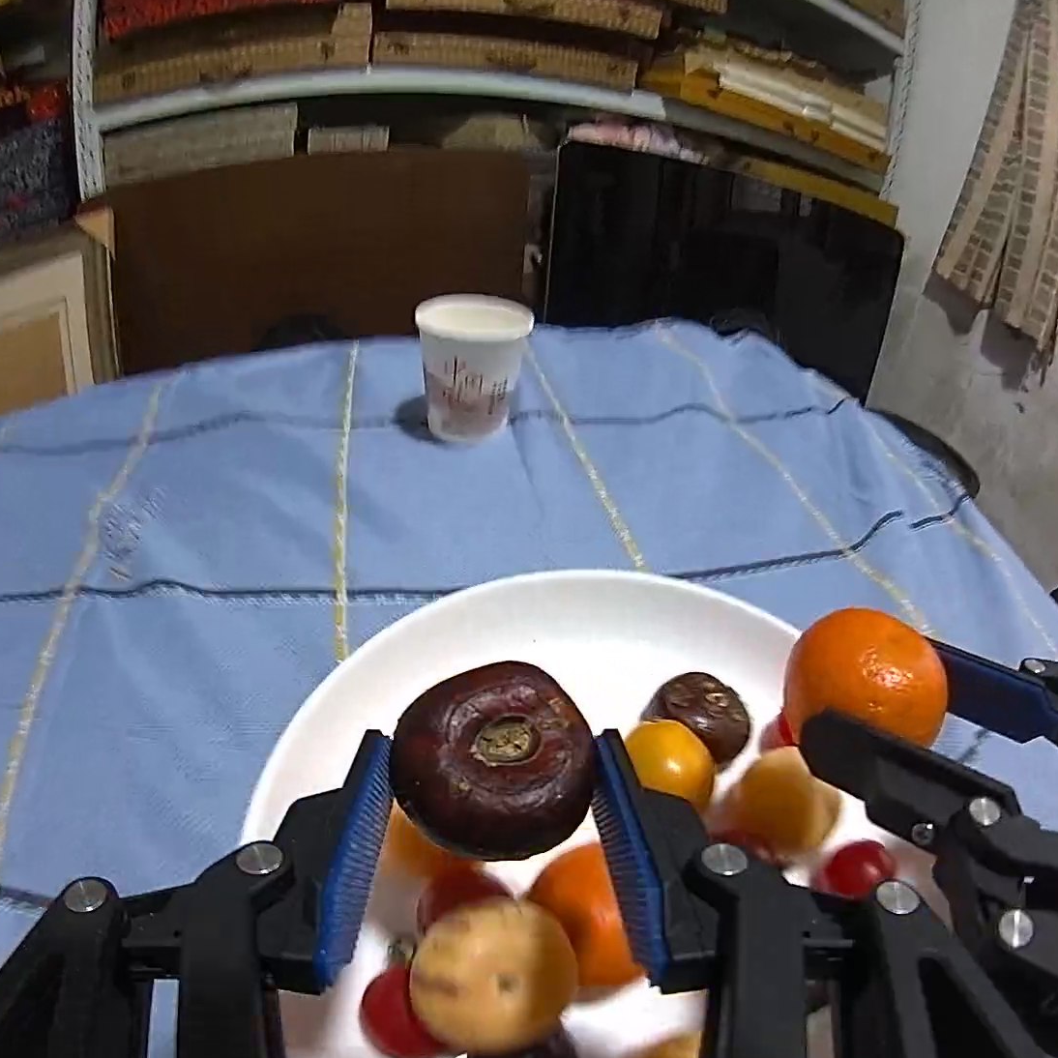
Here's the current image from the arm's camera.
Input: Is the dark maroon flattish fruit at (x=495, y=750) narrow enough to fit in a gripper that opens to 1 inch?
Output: nope
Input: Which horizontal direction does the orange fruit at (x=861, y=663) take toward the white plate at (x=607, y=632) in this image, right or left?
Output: left
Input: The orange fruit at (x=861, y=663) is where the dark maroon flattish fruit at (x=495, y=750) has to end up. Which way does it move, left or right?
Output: right
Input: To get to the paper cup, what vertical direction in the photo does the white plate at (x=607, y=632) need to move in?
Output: up
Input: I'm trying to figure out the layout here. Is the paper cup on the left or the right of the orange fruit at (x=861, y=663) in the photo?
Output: left
